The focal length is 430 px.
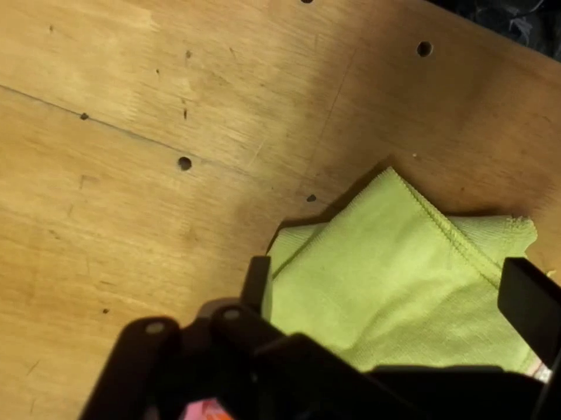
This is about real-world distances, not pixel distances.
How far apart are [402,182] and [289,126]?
0.275ft

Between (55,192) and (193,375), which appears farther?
(55,192)

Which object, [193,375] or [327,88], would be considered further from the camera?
[327,88]

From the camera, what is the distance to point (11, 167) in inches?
11.92

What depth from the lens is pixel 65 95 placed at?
0.286 metres

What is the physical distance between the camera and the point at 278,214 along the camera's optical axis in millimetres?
309

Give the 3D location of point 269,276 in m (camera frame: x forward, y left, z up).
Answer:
(0.142, 0.004, -0.022)

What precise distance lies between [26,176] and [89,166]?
1.72 inches

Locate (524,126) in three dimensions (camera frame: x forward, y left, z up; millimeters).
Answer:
(282, -166, 57)

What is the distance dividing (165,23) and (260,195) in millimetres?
124

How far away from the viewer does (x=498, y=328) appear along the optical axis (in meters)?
0.271

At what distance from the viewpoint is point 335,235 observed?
0.938 feet

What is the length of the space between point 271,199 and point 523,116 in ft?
0.592

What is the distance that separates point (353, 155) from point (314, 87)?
0.052 m

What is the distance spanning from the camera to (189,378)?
0.113 m

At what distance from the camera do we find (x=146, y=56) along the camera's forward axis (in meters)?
0.276

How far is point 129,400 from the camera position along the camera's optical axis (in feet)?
0.282

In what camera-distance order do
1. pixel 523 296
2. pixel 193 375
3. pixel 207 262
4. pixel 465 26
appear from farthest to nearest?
pixel 207 262 > pixel 465 26 > pixel 523 296 > pixel 193 375

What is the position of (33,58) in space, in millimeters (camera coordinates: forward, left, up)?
(279, 154, 95)

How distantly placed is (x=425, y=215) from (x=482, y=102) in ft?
0.277

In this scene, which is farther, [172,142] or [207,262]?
[207,262]

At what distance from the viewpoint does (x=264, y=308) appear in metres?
0.130

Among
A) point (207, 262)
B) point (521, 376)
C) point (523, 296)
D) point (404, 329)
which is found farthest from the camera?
point (207, 262)
